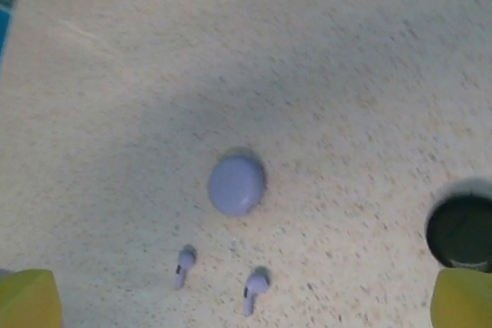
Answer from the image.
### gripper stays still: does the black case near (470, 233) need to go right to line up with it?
no

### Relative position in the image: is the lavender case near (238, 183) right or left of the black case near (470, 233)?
left

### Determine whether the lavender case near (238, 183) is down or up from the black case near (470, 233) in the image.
up

